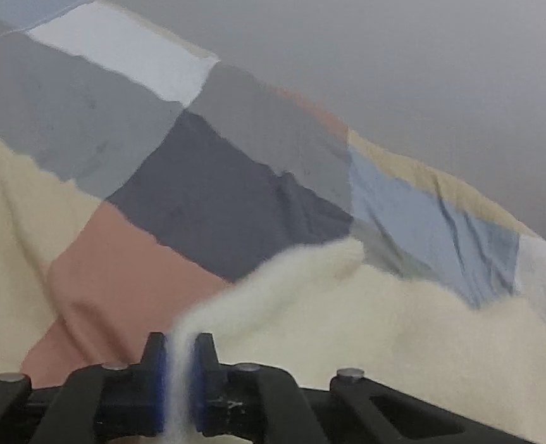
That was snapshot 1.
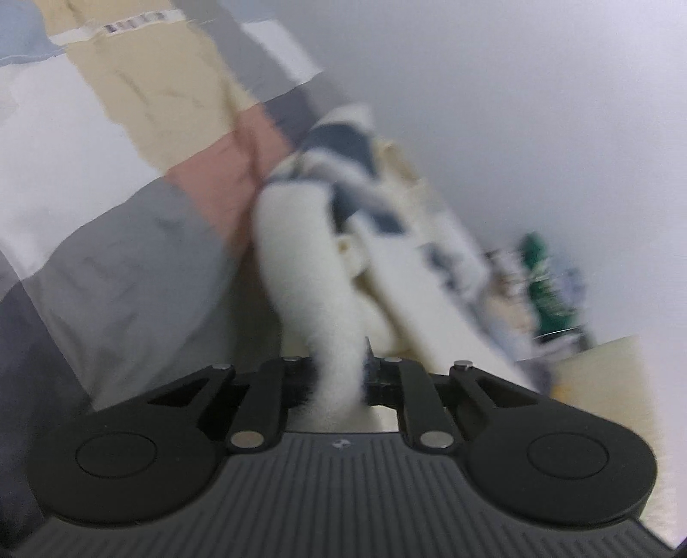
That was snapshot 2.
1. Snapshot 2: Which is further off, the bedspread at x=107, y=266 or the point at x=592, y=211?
the point at x=592, y=211
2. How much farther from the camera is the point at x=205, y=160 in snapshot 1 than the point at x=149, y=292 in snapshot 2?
17 cm
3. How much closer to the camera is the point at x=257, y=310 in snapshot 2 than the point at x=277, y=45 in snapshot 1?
72 cm
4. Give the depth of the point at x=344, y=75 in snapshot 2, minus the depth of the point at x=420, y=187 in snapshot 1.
47 cm
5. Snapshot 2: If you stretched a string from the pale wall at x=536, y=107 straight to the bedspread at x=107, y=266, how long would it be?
131 cm
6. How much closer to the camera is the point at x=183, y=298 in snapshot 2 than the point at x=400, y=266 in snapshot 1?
19 cm
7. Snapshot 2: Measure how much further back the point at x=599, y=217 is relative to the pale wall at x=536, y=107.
20 cm
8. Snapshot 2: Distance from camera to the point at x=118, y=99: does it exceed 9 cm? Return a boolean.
true
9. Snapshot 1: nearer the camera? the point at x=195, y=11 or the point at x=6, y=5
the point at x=6, y=5
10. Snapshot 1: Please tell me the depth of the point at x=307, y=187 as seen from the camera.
41 cm
